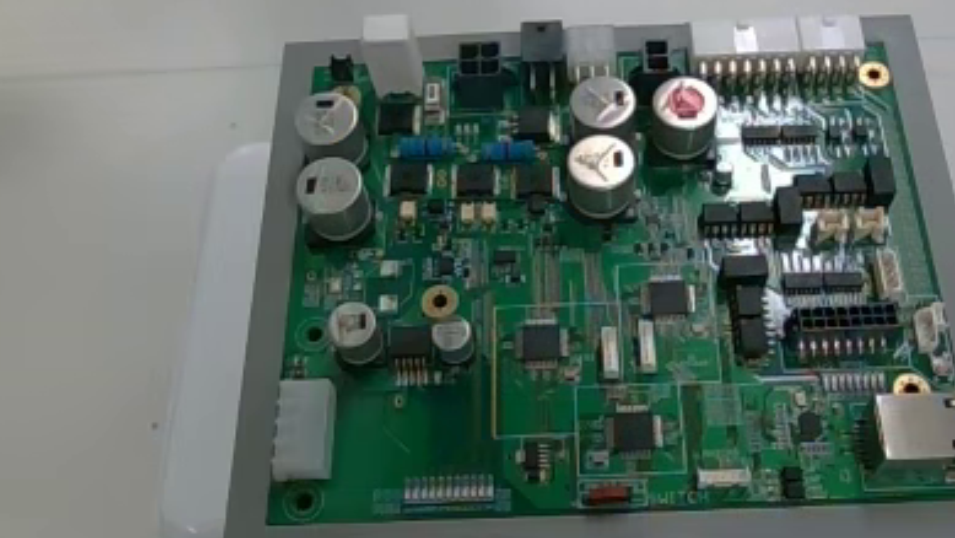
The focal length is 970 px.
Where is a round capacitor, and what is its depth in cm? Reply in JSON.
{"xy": [683, 116], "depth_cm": 25.7}
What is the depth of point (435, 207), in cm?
26.6
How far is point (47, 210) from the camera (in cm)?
44.5
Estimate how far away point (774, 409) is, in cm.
23.8
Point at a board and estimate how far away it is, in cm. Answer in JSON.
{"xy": [639, 357], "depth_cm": 24.5}
